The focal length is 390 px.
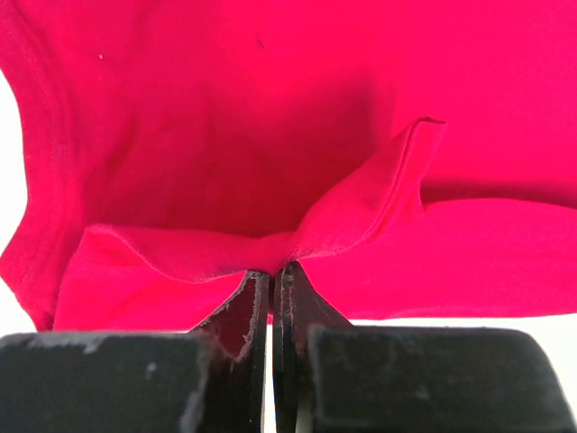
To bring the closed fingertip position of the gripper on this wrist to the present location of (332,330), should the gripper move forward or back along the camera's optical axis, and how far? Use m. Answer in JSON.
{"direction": "back", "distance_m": 0.115}

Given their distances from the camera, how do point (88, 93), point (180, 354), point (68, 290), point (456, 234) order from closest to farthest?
point (180, 354) → point (88, 93) → point (68, 290) → point (456, 234)

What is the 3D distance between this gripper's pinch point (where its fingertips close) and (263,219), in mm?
106

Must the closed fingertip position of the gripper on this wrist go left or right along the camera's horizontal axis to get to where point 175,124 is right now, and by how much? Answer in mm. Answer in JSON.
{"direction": "left", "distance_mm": 62}

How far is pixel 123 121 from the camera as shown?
22.1 cm

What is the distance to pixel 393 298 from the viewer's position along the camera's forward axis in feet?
0.975

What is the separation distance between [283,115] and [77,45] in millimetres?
117

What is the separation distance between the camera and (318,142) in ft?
0.810

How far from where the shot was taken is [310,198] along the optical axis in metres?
0.254

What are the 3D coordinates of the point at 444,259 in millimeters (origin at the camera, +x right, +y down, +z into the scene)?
(117, 32, 292)

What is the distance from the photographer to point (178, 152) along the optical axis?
23.5 centimetres

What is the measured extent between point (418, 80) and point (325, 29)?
0.071 m

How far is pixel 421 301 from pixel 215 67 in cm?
22.5

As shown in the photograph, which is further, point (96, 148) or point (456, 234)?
point (456, 234)

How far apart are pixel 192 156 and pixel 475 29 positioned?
7.70 inches

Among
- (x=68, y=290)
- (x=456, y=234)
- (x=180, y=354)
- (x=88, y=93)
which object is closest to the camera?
(x=180, y=354)

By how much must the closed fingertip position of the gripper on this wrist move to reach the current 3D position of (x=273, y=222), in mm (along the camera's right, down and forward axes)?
(-5, -15, 105)

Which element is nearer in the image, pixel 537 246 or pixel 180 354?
pixel 180 354

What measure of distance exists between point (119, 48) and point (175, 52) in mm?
29

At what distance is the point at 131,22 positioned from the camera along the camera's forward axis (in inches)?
8.05

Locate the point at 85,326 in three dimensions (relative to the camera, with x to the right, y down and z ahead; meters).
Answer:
(-0.134, 0.072, 0.253)

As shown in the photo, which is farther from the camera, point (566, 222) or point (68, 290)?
point (566, 222)

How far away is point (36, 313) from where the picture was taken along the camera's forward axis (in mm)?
243

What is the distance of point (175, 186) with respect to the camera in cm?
24.0

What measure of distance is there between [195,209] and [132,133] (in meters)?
0.058

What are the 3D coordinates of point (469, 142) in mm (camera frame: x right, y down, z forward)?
(126, -52, 271)

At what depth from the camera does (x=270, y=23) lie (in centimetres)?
21.7
